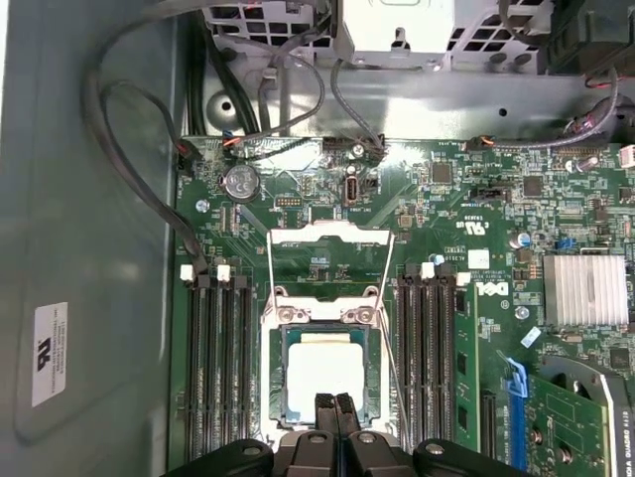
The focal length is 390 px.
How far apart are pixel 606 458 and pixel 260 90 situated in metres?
0.266

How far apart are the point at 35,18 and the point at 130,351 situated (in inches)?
5.36

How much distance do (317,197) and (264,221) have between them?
35 mm

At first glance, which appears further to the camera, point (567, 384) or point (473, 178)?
point (473, 178)

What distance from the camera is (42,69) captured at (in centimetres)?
12.0

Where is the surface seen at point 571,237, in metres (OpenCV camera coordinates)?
(0.158, -0.004, 0.242)

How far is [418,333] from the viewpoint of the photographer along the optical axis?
0.757 feet

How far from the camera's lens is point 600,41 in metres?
0.173

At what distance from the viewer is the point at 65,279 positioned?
133 millimetres

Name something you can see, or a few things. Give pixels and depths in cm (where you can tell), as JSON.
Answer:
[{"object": "green motherboard", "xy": [299, 199], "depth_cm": 23.9}, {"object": "cpu cover", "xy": [327, 232]}, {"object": "finned silver heatsink", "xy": [585, 290], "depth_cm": 22.9}]

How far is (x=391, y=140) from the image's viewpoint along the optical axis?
0.801 feet

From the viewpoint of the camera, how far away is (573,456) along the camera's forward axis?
0.596 ft

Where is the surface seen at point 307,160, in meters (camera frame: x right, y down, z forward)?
(-0.007, -0.051, 0.241)

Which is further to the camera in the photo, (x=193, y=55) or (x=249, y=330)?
(x=193, y=55)

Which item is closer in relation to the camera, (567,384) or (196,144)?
(567,384)

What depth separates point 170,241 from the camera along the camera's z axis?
230 mm

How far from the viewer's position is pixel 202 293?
230 millimetres

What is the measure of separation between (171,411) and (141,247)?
0.100 metres
